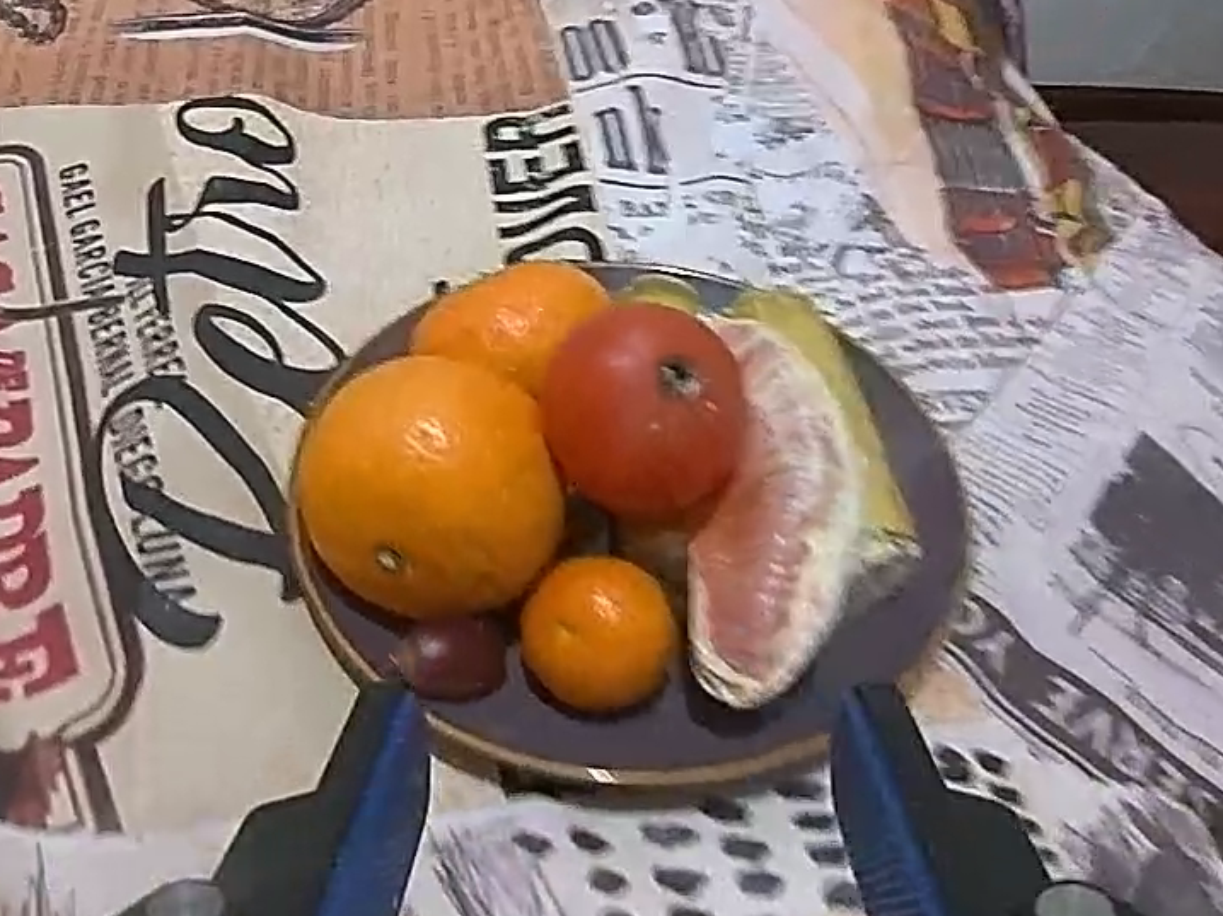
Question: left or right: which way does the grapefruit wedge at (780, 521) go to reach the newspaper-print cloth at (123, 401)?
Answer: left

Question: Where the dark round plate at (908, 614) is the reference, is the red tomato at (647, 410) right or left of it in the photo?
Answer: left

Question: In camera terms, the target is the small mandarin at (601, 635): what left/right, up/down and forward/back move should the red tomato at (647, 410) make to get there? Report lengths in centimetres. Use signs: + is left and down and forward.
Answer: 1.1, 5.2, 1.2

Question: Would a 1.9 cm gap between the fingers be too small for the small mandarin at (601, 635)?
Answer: yes

